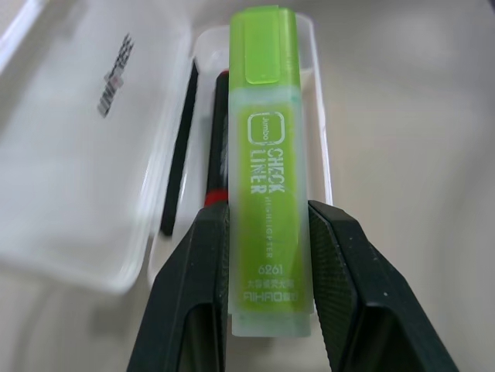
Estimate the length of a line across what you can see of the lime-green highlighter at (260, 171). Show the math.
Real size ~ 2.5 cm
Edges: (228, 171), (305, 171)
Apparent size = 305 - 228 = 77 px
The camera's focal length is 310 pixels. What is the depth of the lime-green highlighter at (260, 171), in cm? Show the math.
Depth = focal length * real size / apparent size = 310 * 2.5 / 77 = 10.1 cm
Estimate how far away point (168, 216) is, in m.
0.15
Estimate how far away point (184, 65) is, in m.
0.20
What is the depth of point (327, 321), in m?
0.08
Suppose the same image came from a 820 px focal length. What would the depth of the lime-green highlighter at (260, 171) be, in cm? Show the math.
Depth = focal length * real size / apparent size = 820 * 2.5 / 77 = 26.6 cm
